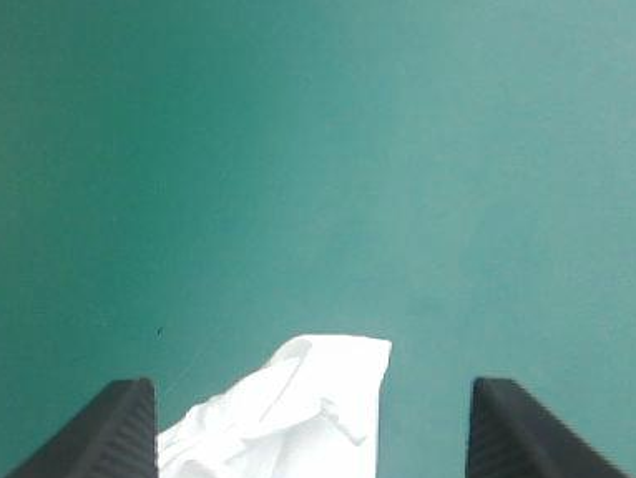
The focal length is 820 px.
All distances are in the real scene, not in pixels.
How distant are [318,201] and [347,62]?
0.09 meters

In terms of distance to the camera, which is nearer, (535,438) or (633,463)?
(535,438)

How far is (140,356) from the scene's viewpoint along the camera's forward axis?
14.11 inches

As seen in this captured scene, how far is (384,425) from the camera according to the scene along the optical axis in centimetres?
34.6

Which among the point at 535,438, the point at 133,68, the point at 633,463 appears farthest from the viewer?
the point at 133,68

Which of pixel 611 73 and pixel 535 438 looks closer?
pixel 535 438

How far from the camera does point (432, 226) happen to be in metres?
0.39

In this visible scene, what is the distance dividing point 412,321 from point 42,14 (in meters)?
0.27

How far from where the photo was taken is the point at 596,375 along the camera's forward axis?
35.6 cm

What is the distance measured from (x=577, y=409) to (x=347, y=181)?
14.6 cm

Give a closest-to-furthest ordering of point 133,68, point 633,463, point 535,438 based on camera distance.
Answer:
point 535,438
point 633,463
point 133,68

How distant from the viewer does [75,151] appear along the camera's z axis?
0.41 meters

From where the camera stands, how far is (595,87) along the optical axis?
16.86 inches

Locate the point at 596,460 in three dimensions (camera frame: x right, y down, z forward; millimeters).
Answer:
(32, 25, 95)

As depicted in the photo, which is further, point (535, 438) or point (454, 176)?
point (454, 176)

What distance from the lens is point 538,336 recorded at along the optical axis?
364 mm

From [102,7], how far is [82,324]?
19.1cm

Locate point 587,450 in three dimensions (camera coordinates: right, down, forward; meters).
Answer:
(0.031, 0.025, 0.098)

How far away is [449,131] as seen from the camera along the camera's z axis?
0.42m

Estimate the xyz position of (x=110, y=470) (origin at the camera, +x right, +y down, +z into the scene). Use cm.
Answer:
(-2.4, 2.7, 9.7)

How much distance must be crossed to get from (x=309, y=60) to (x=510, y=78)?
10.6 cm

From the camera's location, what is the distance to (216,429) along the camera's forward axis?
0.965ft

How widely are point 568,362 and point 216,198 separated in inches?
6.98
